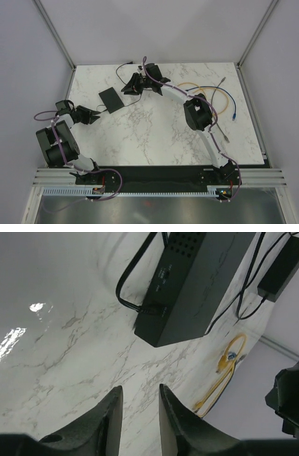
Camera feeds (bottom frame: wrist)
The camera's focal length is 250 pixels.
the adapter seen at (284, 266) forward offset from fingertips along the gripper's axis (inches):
12.9
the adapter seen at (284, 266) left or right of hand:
right
